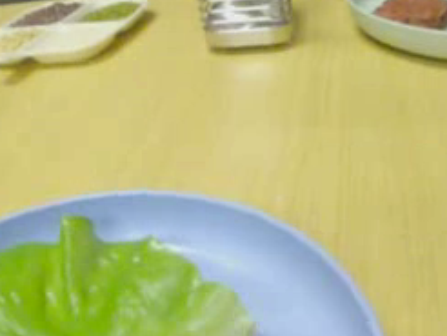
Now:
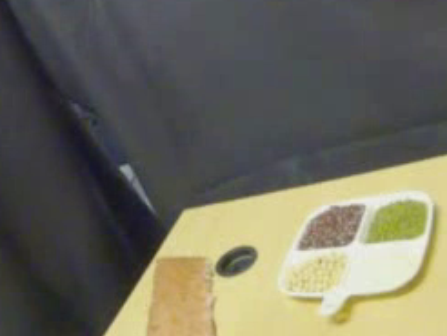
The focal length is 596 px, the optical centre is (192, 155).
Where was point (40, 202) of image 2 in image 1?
out of view
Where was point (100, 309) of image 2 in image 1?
out of view
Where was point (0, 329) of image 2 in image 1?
out of view
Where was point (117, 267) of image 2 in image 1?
out of view
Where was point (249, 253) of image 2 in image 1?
out of view
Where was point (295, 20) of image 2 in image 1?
out of view
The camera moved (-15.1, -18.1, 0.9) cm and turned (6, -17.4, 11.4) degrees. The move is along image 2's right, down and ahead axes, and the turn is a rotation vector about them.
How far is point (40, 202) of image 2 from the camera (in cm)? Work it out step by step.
Same point in image 1: out of view, so can't triangulate
Estimated depth ≈ 86.7 cm
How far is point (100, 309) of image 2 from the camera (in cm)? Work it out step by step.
Same point in image 1: out of view, so can't triangulate
Estimated depth ≈ 88.6 cm
